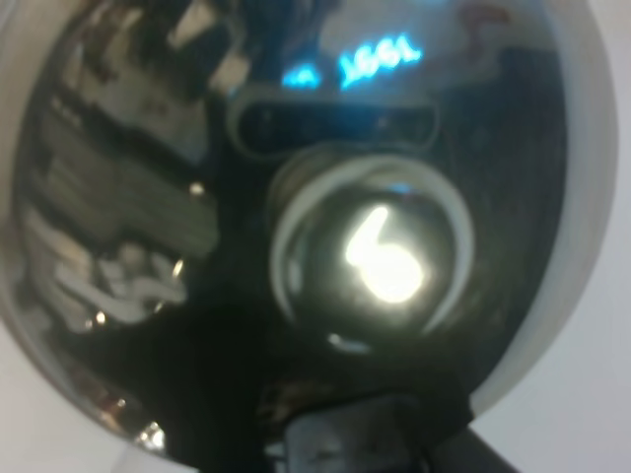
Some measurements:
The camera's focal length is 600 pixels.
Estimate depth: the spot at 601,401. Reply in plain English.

0.375 meters from the camera.

